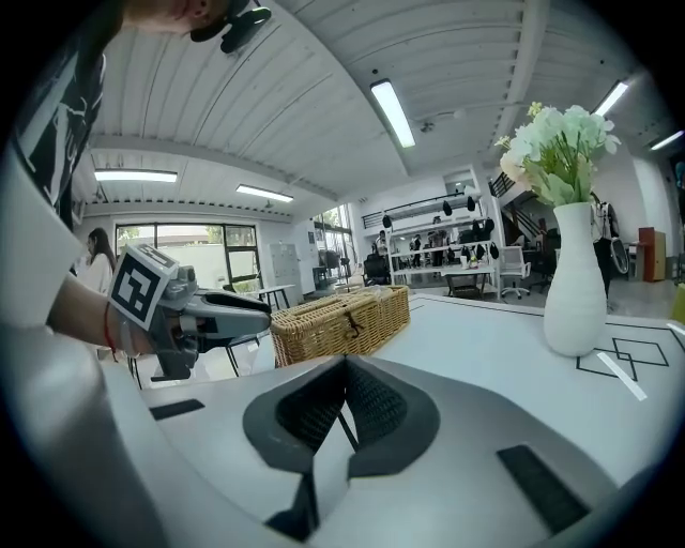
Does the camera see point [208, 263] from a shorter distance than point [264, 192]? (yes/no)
No
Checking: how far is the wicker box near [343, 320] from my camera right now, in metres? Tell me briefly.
Roughly 0.25 m from the viewpoint.
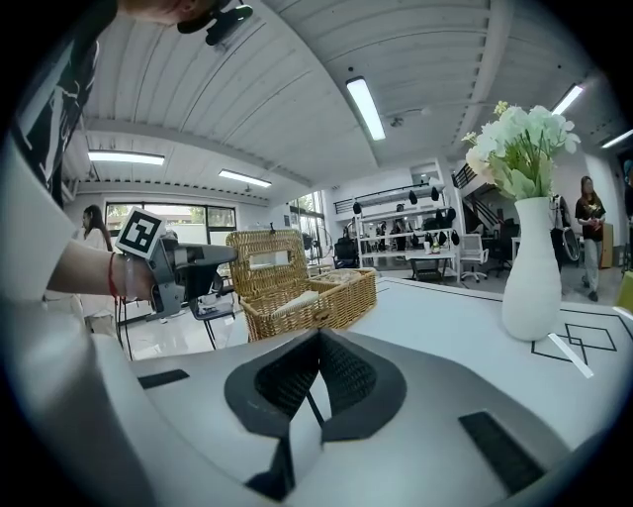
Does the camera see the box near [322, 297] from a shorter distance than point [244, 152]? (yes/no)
Yes
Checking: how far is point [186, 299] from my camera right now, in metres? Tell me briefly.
Roughly 0.20 m from the viewpoint.
